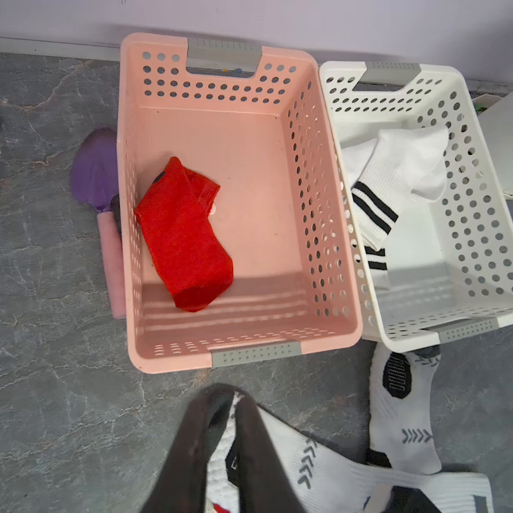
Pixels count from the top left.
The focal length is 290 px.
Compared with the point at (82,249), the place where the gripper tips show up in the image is lower.
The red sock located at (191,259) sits 8.5 inches from the gripper's fingertips.
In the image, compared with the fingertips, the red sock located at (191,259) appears higher.
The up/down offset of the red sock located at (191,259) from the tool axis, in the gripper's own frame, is 2.2 inches down.
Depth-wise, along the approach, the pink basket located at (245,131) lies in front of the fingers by 13.4 inches.
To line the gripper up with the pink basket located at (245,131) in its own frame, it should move 1.5 inches to the right and 2.0 inches up.
